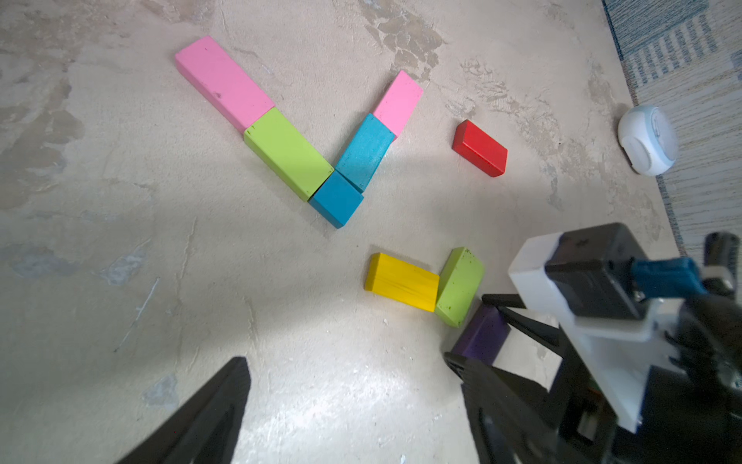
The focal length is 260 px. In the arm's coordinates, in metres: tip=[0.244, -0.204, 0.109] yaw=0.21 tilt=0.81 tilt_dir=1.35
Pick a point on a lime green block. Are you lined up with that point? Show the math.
Lime green block: pixel (274, 139)
Where the gripper would land if lowered vertically: (305, 337)
Error right in the picture ≈ -0.031 m
Error up in the picture ≈ 0.124 m
Picture right, in the arm's axes = (cos(yaw), sin(yaw)) = (cos(0.21), sin(0.21)) = (0.978, 0.208)
Picture up, in the arm's axes = (-sin(yaw), cos(yaw)) = (-0.208, 0.978)
Move = error right × picture right + error up × picture up = -0.031 × (0.978, 0.208) + 0.124 × (-0.208, 0.978) = (-0.056, 0.115) m
New position = tip + move = (0.244, -0.204) + (-0.056, 0.115) = (0.188, -0.089) m
Length of the move = √((-0.056)² + 0.115²) = 0.128 m
Lined up (within 0.02 m)? 0.128 ≥ 0.02, so no
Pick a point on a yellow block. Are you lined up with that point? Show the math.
Yellow block: pixel (398, 281)
Where the gripper would land if lowered vertically: (305, 337)
Error right in the picture ≈ 0.068 m
Error up in the picture ≈ 0.036 m
Picture right, in the arm's axes = (cos(yaw), sin(yaw)) = (cos(0.21), sin(0.21)) = (0.978, 0.208)
Picture up, in the arm's axes = (-sin(yaw), cos(yaw)) = (-0.208, 0.978)
Move = error right × picture right + error up × picture up = 0.068 × (0.978, 0.208) + 0.036 × (-0.208, 0.978) = (0.059, 0.049) m
New position = tip + move = (0.244, -0.204) + (0.059, 0.049) = (0.303, -0.155) m
Length of the move = √(0.059² + 0.049²) = 0.077 m
Lined up (within 0.02 m)? 0.077 ≥ 0.02, so no
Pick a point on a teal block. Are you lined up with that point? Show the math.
Teal block: pixel (364, 153)
Where the gripper would land if lowered vertically: (305, 337)
Error right in the picture ≈ 0.038 m
Error up in the picture ≈ 0.130 m
Picture right, in the arm's axes = (cos(yaw), sin(yaw)) = (cos(0.21), sin(0.21)) = (0.978, 0.208)
Picture up, in the arm's axes = (-sin(yaw), cos(yaw)) = (-0.208, 0.978)
Move = error right × picture right + error up × picture up = 0.038 × (0.978, 0.208) + 0.130 × (-0.208, 0.978) = (0.010, 0.135) m
New position = tip + move = (0.244, -0.204) + (0.010, 0.135) = (0.254, -0.069) m
Length of the move = √(0.010² + 0.135²) = 0.135 m
Lined up (within 0.02 m)? 0.135 ≥ 0.02, so no
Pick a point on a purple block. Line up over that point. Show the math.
Purple block: pixel (483, 337)
Where the gripper would land if lowered vertically: (305, 337)
Error right in the picture ≈ 0.152 m
Error up in the picture ≈ -0.008 m
Picture right, in the arm's axes = (cos(yaw), sin(yaw)) = (cos(0.21), sin(0.21)) = (0.978, 0.208)
Picture up, in the arm's axes = (-sin(yaw), cos(yaw)) = (-0.208, 0.978)
Move = error right × picture right + error up × picture up = 0.152 × (0.978, 0.208) + (-0.008) × (-0.208, 0.978) = (0.150, 0.024) m
New position = tip + move = (0.244, -0.204) + (0.150, 0.024) = (0.394, -0.180) m
Length of the move = √(0.150² + 0.024²) = 0.152 m
Lined up before the move (within 0.02 m)? 0.152 ≥ 0.02, so no
